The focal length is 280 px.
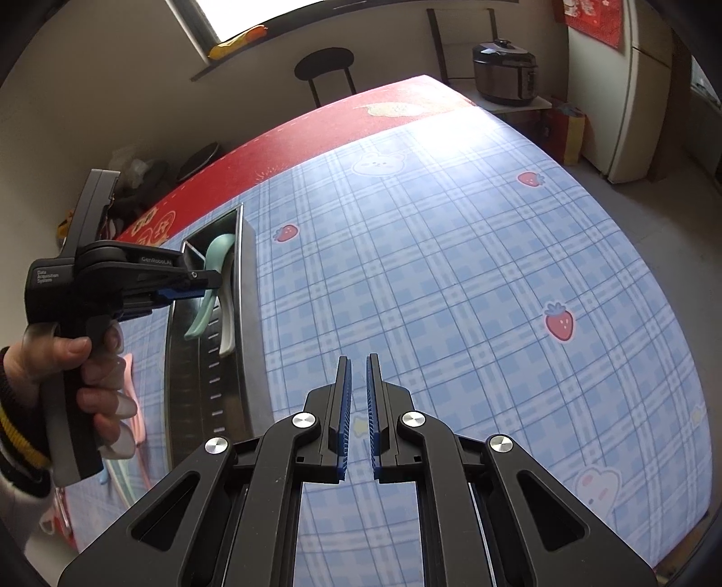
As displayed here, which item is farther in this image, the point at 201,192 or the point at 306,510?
the point at 201,192

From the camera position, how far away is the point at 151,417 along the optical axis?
0.230 meters

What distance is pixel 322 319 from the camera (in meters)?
0.225

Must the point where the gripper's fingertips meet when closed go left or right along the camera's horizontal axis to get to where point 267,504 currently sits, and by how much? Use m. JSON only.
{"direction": "left", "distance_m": 0.020}

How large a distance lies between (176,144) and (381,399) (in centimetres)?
140.1

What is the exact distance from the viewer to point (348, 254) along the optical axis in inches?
9.79

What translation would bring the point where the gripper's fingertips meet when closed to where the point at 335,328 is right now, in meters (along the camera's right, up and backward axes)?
(-0.018, 0.014, -0.089)

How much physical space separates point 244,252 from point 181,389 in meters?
0.142

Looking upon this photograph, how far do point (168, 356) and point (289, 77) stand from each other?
3.873ft

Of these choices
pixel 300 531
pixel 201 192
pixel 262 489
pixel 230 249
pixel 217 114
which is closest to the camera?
pixel 262 489

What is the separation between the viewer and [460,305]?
19.5 cm

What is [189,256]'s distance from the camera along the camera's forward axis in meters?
0.286

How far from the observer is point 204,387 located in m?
0.227

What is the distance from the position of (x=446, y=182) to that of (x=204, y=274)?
0.815 feet

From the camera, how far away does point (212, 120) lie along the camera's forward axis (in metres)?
0.914

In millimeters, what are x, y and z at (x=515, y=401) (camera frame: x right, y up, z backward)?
(103, -66, -151)

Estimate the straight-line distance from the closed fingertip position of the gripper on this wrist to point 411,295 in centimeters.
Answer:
10.0

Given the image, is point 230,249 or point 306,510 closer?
point 306,510

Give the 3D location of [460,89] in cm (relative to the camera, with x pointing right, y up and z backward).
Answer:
(47.9, 96.5, -94.0)

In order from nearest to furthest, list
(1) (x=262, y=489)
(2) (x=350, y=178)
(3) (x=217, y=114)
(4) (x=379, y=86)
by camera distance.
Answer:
1. (1) (x=262, y=489)
2. (2) (x=350, y=178)
3. (3) (x=217, y=114)
4. (4) (x=379, y=86)

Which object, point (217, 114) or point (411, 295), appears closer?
point (411, 295)

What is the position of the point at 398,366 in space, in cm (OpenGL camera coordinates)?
(2.9, -4.6, -18.8)

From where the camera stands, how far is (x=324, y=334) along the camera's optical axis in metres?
0.217

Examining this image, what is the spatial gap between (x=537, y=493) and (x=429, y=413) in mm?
124

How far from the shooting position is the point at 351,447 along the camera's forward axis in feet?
0.558

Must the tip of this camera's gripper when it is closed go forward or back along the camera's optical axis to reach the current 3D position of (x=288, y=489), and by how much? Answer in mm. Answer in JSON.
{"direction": "back", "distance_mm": 76}

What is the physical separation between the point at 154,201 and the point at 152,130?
13.81 inches
